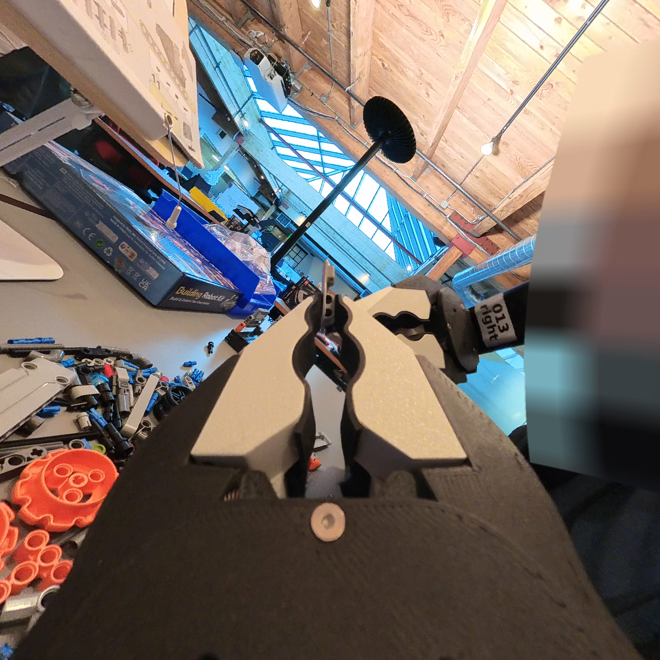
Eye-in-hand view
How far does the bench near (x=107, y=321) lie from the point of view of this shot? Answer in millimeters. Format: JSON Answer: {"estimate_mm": 266}
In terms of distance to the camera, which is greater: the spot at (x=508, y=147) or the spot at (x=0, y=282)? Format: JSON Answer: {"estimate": "spot at (x=508, y=147)"}
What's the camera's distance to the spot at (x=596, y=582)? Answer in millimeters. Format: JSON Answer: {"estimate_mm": 204}
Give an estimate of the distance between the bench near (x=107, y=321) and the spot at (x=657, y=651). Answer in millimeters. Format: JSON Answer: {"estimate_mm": 460}
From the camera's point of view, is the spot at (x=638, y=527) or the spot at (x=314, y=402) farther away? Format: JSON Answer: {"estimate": "spot at (x=314, y=402)"}
